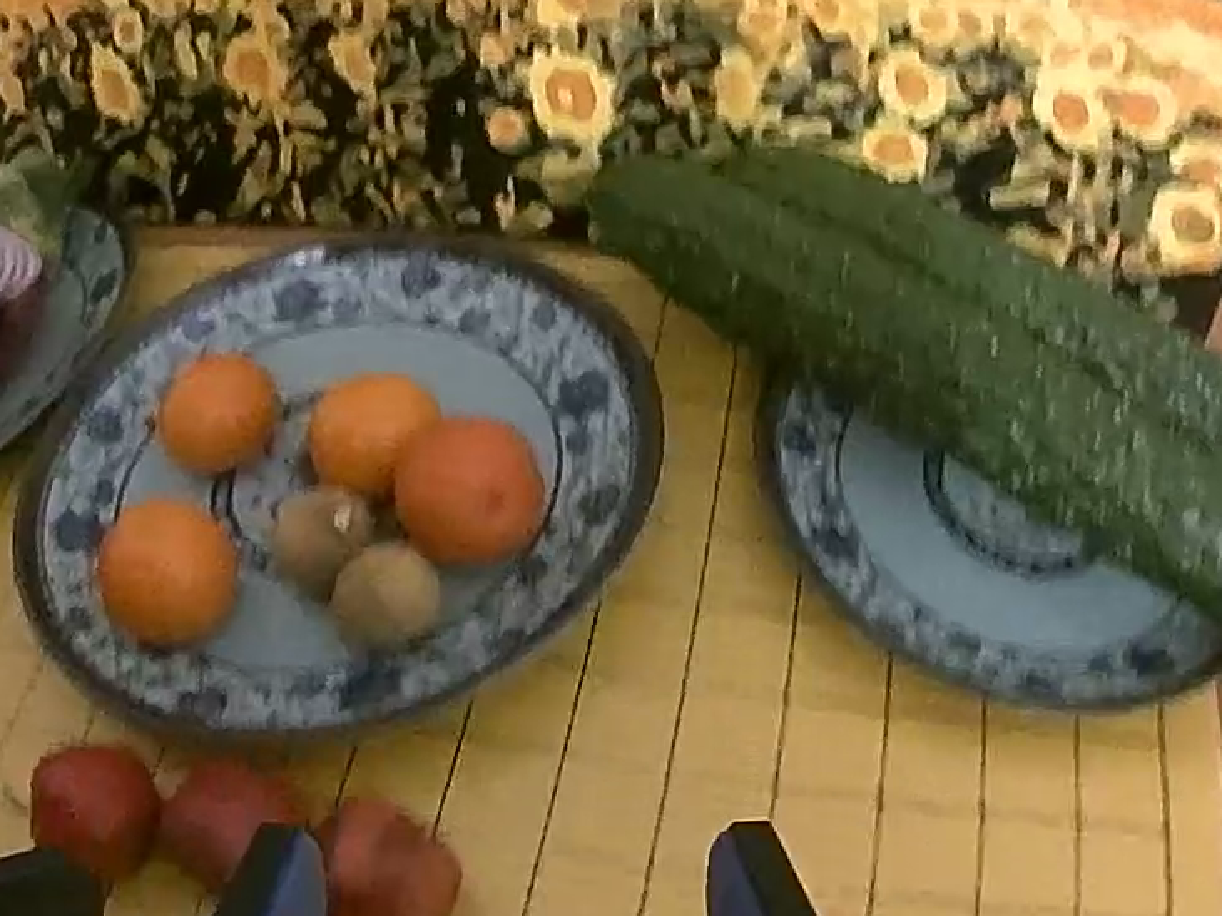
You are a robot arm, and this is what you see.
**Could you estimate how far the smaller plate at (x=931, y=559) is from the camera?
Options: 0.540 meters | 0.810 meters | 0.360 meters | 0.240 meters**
0.240 meters

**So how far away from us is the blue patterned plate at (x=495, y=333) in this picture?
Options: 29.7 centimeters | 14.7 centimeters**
29.7 centimeters

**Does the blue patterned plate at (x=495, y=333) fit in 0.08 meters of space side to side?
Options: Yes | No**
No

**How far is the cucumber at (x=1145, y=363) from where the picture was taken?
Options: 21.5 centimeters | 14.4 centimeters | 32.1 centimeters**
21.5 centimeters

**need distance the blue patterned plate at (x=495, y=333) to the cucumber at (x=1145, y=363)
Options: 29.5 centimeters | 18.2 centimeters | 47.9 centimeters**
18.2 centimeters

